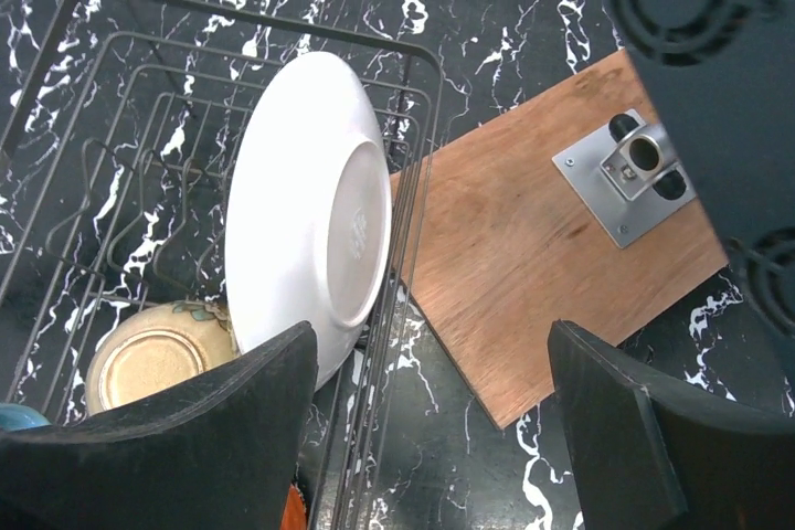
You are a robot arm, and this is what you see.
Prompt: Where should a robot be, left or right of the tan bowl at 171,342, to push it away from the side edge of the picture it's nearest?
Response: left

Prompt: Would you need to subtract from the tan bowl at 171,342's x-coordinate to reach the centre's x?
Response: no

Prompt: If you cut the photo in half but wanted to keep the blue mug at 11,416, which half would you throw away, left or right?
Response: right

